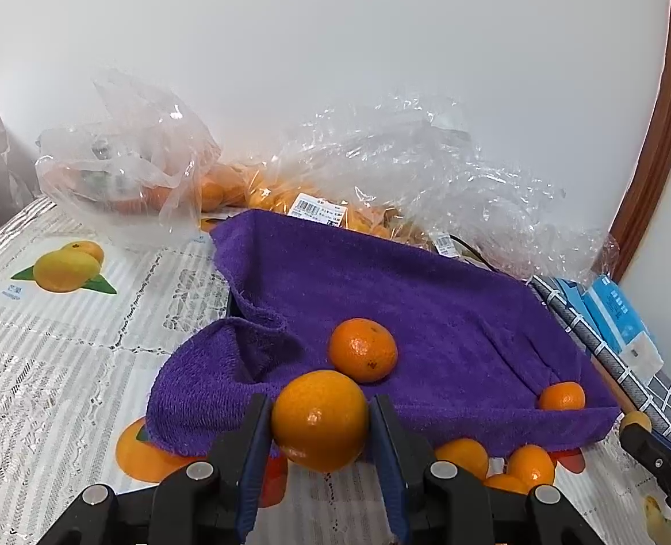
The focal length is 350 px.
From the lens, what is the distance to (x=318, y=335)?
9.33 inches

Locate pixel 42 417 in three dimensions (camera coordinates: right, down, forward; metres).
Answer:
(-0.143, 0.066, 0.117)

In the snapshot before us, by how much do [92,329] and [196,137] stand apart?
0.206 m

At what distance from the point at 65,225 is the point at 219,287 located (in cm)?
17.0

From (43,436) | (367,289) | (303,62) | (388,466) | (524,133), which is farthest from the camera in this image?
(524,133)

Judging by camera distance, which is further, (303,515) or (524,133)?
(524,133)

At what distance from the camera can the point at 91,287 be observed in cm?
20.7

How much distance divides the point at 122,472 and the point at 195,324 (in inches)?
4.40

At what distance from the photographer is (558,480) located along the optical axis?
18.5 centimetres

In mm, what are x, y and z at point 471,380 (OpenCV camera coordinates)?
(105, 80, 247)

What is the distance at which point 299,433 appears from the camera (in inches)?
3.87

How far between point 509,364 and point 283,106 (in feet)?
1.295

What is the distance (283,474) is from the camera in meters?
0.147

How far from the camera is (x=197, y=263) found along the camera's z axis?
276 mm

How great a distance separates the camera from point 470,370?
0.258 metres

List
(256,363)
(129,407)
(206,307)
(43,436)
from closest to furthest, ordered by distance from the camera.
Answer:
(43,436)
(129,407)
(256,363)
(206,307)

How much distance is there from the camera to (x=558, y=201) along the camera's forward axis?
1.805 feet

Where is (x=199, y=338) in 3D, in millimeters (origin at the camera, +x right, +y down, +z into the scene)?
(-64, 30, 155)

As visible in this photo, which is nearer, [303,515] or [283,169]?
[303,515]

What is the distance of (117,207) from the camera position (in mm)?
265

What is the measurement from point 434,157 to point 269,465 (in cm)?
43.9

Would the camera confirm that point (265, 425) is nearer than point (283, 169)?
Yes

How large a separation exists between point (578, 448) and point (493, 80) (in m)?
0.490
